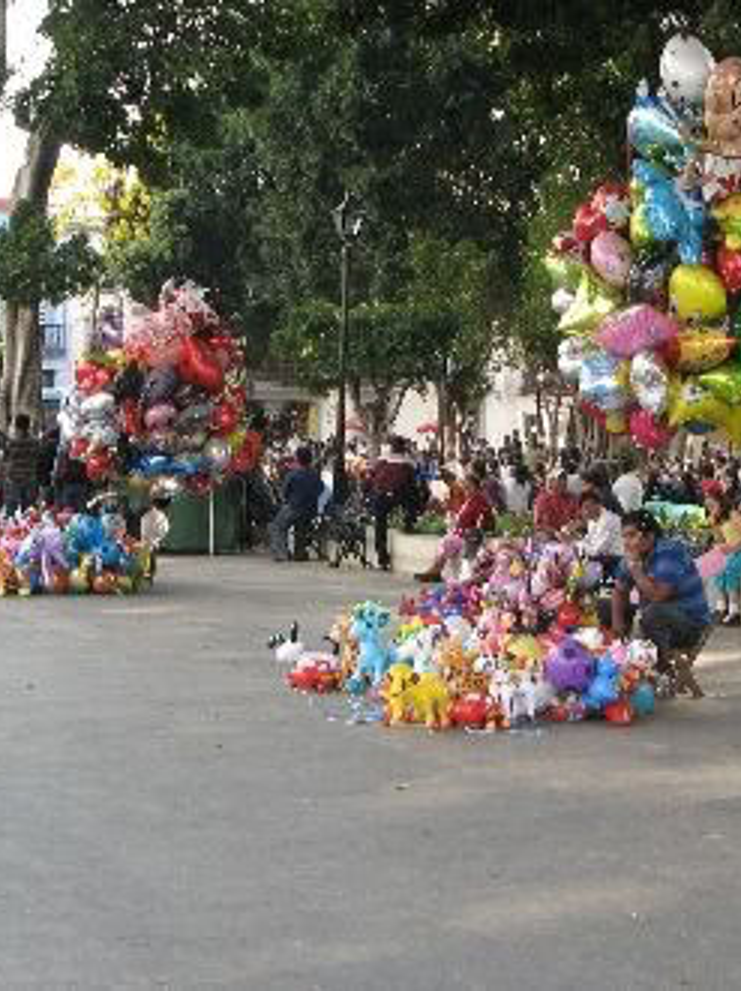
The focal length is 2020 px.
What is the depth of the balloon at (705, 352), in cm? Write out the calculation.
Endpoints: (675, 348), (735, 347)
Actual size ≈ 32.1 cm
Size in pixels = sqrt((735 - 675)^2 + (348 - 347)^2) = 60 px
Distance from the camera = focal length * actual size / size in pixels = 2020 * 32.1 / 60 = 1080.7 cm
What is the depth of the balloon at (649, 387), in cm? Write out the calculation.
Endpoints: (652, 352), (652, 413)
Actual size ≈ 32.7 cm
Size in pixels = 413 - 352 = 61 px
Distance from the camera = focal length * actual size / size in pixels = 2020 * 32.7 / 61 = 1082.9 cm
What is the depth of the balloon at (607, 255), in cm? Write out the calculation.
Endpoints: (612, 231), (612, 286)
Actual size ≈ 30.6 cm
Size in pixels = 286 - 231 = 55 px
Distance from the camera = focal length * actual size / size in pixels = 2020 * 30.6 / 55 = 1123.9 cm
